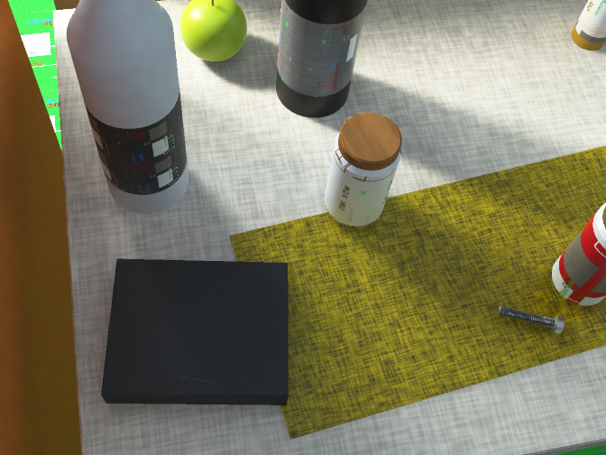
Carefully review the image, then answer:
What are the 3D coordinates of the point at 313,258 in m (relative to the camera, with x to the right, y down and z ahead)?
(0.011, 0.033, 0.809)

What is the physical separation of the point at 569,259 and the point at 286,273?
285 mm

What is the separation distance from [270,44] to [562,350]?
494mm

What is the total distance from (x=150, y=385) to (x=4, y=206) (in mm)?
232

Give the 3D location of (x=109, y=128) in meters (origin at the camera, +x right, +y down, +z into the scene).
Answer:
(-0.175, -0.089, 0.689)

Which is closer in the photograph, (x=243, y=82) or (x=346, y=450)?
(x=346, y=450)

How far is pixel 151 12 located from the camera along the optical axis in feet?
2.010

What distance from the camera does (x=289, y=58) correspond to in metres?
0.827

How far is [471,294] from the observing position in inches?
31.60

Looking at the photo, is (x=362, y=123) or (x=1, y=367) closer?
(x=1, y=367)

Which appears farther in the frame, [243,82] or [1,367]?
[243,82]

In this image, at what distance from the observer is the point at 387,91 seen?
92.5 centimetres

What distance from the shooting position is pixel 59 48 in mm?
919

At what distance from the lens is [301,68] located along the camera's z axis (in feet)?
2.711

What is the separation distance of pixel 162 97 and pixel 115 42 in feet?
0.257

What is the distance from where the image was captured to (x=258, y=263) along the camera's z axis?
76.7 cm

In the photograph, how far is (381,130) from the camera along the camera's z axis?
0.738 m

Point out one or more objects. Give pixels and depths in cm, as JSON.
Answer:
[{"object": "box", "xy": [197, 333], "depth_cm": 72.7}, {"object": "jar", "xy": [362, 169], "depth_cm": 73.0}, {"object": "bolt", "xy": [534, 319], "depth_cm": 78.0}]
